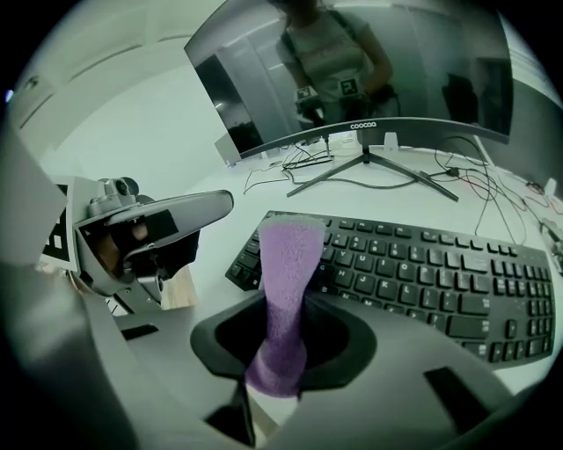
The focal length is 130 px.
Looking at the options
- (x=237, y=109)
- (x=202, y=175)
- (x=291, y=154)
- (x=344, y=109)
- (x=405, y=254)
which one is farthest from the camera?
(x=202, y=175)

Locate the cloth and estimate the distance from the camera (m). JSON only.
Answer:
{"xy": [289, 260], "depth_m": 0.096}

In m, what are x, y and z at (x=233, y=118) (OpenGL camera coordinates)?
(-0.125, 0.261, -0.260)

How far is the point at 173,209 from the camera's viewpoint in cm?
8.4

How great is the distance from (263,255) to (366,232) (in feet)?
0.35

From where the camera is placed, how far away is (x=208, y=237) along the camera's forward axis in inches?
12.22

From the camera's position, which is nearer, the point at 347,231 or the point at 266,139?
the point at 347,231

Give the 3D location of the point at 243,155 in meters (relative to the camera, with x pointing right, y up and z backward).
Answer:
(-0.116, 0.195, -0.335)

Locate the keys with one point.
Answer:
(410,272)

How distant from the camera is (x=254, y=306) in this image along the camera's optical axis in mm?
76

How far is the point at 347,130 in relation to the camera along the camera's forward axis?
0.20m

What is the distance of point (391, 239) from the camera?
11.0 centimetres

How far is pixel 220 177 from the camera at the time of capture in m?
0.85

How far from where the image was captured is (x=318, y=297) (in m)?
0.08

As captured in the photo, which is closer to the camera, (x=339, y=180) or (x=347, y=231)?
(x=347, y=231)

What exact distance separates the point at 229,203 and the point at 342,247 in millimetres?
121

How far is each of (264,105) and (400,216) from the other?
1.046 ft

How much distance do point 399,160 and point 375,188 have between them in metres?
0.16

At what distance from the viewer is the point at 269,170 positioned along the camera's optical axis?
52.1cm
